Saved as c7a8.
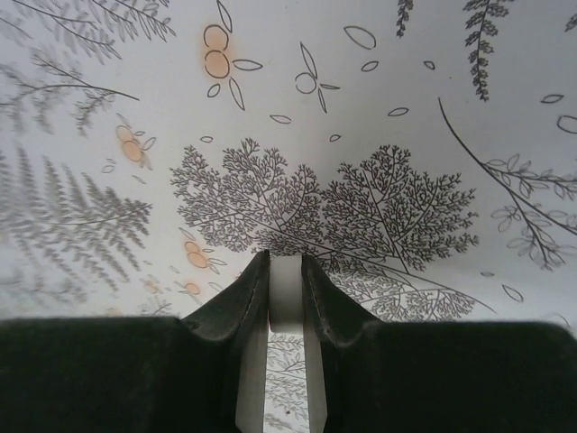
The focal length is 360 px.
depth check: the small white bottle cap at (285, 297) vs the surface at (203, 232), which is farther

Farther: the surface at (203, 232)

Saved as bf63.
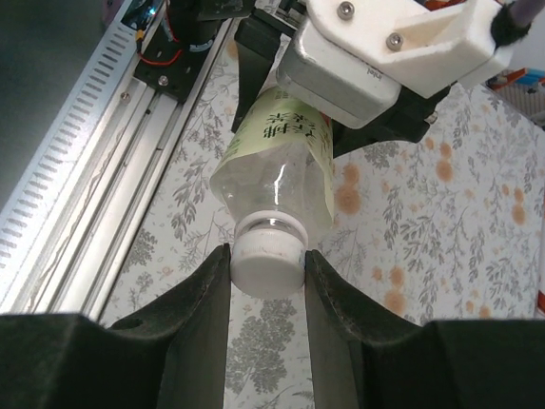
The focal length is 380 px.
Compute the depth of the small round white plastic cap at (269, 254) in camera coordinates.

It's roughly 14.0 cm from the lens.

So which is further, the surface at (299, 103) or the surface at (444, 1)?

It would be the surface at (444, 1).

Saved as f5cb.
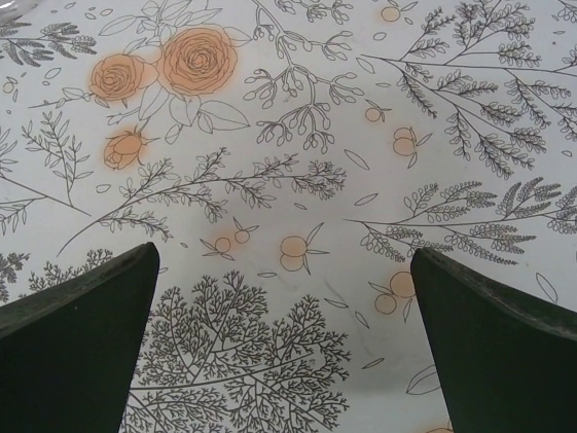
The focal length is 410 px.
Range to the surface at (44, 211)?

About 18.4 cm from the camera.

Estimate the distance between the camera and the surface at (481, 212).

16.9 cm or so.

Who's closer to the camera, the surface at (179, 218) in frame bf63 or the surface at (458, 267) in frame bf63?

That would be the surface at (179, 218) in frame bf63.

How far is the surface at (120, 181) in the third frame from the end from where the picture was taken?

Estimated at 16.8 cm.

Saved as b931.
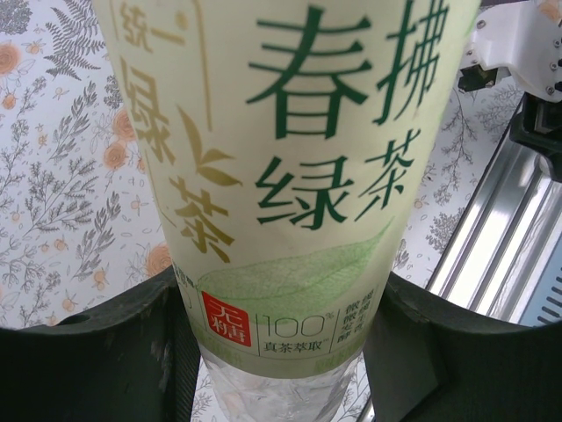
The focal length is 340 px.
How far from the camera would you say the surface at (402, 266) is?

Depth: 35.6 cm.

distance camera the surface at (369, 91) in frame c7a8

Approximately 10.4 cm.

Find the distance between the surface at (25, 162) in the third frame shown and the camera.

The surface at (25, 162) in the third frame shown sits about 19.1 cm away.

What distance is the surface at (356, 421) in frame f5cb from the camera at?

About 15.5 cm.

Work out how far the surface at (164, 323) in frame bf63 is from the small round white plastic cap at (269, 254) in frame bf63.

It comes to 6.7 cm.

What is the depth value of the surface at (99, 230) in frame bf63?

The camera is 41.8 cm from the surface at (99, 230) in frame bf63.

